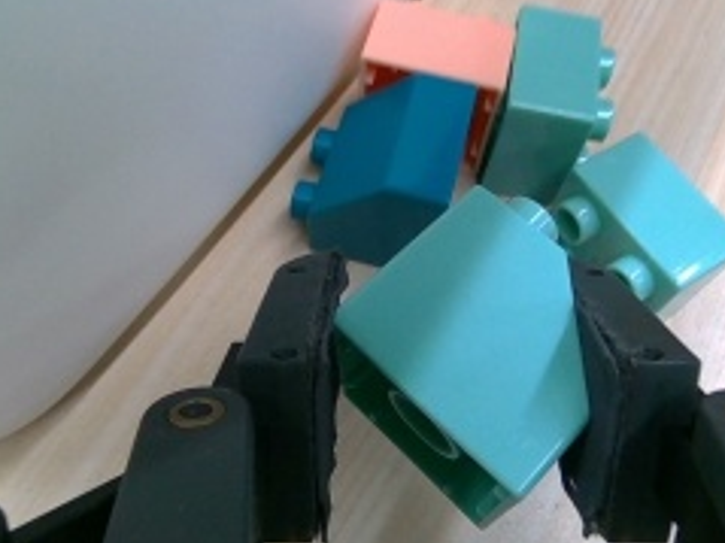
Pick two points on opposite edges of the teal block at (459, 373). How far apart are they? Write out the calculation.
True span ~ 3.5 cm
Endpoints: (392, 441), (566, 267)
Span in the image = sqrt((566 - 392)**2 + (441 - 267)**2) = 246 px
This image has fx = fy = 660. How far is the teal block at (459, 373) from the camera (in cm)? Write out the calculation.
Distance = focal length * true span / span in the image = 660 * 3.5 / 246 = 9.4 cm
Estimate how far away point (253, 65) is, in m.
0.122
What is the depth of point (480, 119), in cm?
14.9
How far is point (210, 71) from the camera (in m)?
0.112
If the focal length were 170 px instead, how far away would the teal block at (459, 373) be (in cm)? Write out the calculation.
Distance = focal length * true span / span in the image = 170 * 3.5 / 246 = 2.4 cm
